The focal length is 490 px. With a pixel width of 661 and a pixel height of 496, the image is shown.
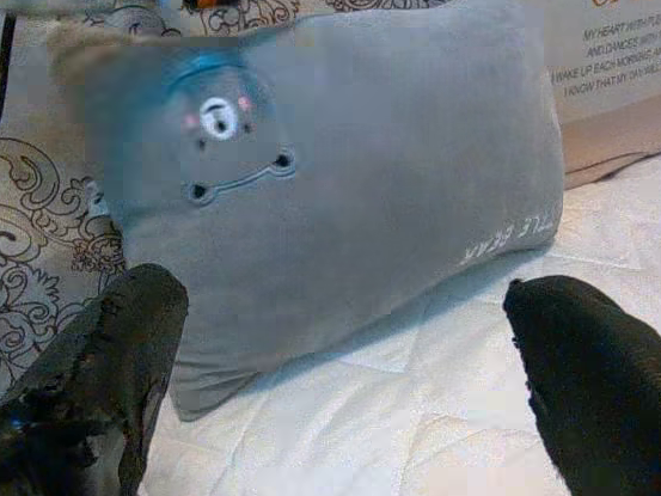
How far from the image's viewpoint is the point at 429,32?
34.9 centimetres

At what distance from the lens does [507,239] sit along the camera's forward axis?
40.5cm

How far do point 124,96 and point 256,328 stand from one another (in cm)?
16.8

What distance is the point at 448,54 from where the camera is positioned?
0.351m

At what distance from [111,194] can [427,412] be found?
248 millimetres

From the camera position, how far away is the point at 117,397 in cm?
6.5

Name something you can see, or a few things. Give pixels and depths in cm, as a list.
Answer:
- grey pillow [338,173]: 31.1 cm

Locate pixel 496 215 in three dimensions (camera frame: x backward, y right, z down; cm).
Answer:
(-38.4, 12.9, -2.5)

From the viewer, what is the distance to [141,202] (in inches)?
11.75

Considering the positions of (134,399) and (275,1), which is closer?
(134,399)

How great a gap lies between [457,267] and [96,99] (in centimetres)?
28.1

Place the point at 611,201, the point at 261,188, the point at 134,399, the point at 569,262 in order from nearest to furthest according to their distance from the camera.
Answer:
the point at 134,399, the point at 261,188, the point at 569,262, the point at 611,201

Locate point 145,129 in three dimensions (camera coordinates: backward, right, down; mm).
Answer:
(-291, -113, -72)

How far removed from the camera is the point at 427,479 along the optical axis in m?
0.276

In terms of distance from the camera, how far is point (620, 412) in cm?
6.9

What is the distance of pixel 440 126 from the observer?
341 mm

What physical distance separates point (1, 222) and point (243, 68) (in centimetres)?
19.8

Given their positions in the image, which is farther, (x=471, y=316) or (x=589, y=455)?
(x=471, y=316)
